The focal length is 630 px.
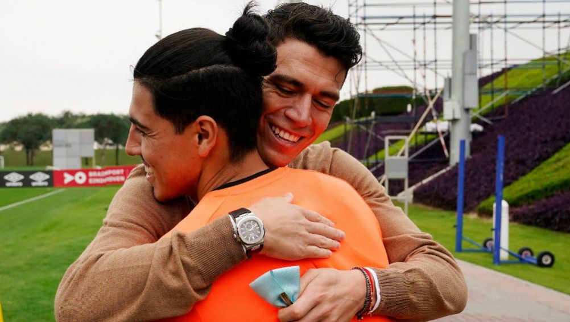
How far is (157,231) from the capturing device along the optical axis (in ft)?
6.86

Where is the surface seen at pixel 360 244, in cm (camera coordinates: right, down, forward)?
(22, 24, 184)

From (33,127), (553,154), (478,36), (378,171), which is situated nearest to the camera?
(553,154)

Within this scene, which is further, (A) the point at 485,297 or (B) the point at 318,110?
(A) the point at 485,297

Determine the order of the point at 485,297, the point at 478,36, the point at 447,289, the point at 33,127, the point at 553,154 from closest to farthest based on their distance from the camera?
1. the point at 447,289
2. the point at 485,297
3. the point at 553,154
4. the point at 478,36
5. the point at 33,127

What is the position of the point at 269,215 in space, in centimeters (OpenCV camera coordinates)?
(-4, 15, 171)

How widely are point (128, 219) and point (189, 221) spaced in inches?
14.5

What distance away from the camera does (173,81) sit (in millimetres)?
1729

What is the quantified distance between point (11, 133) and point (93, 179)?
132 ft

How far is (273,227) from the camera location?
168 cm

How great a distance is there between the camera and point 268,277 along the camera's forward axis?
1581mm

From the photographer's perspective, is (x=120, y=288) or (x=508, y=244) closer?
(x=120, y=288)

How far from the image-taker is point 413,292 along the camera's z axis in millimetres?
1996

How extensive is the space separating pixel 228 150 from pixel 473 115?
1007 inches

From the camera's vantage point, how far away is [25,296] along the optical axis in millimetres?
8688

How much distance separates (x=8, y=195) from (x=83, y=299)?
32972 mm

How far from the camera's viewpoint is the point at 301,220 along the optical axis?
5.66 feet

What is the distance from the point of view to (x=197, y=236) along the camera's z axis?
1668 mm

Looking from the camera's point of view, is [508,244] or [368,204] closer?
[368,204]

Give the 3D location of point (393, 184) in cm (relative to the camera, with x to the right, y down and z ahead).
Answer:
(418, 92, 2405)

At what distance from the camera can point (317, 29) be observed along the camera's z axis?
2270mm

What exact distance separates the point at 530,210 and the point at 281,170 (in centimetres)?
1437

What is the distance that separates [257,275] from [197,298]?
6.8 inches
